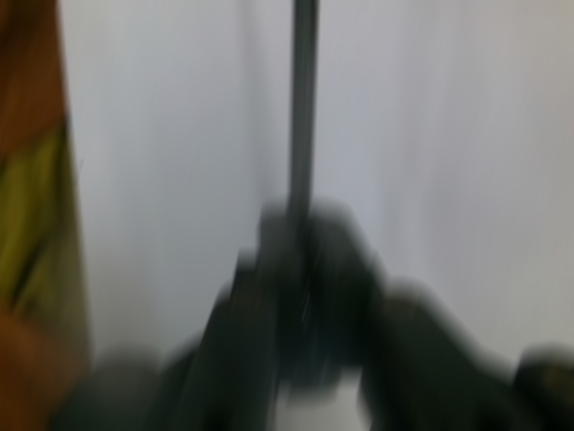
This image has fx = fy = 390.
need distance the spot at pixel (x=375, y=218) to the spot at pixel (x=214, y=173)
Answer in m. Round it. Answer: My estimate is 0.08 meters.
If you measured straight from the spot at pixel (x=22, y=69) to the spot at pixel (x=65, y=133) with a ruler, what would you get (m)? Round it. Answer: About 0.06 meters.
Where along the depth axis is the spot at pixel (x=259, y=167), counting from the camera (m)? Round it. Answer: The spot at pixel (x=259, y=167) sits about 0.18 meters away.
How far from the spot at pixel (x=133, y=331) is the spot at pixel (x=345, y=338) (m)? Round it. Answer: Estimated: 0.14 meters.
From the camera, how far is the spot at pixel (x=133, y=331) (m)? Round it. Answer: 0.18 meters.
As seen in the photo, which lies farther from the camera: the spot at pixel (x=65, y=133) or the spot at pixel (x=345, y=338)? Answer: The spot at pixel (x=65, y=133).
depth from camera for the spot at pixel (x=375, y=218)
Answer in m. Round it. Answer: I'd say 0.17 meters.
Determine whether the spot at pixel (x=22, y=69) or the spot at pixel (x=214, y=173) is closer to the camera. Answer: The spot at pixel (x=214, y=173) is in front.
